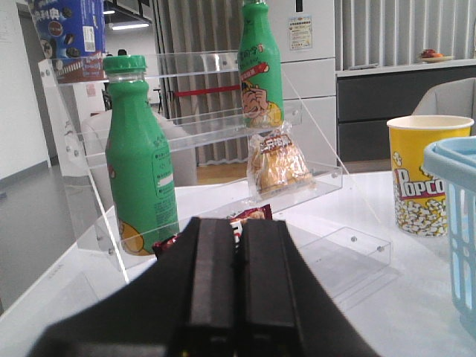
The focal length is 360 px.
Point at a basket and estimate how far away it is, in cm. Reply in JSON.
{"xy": [450, 158], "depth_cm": 33.9}
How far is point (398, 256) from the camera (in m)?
0.538
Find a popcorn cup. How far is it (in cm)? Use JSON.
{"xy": [419, 191], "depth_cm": 56.3}
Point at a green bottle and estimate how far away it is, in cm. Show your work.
Position in the image: (137, 152)
Opposite edges: (106, 159), (169, 148)
Apparent size = sqrt((169 - 106)^2 + (159 - 148)^2) = 64 px
Physical size ≈ 6.4 cm
Distance from the camera = focal length * physical size / apparent size = 360 * 6.4 / 64 = 36.0 cm
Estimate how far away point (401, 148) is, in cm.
56.4
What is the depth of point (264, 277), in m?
0.084
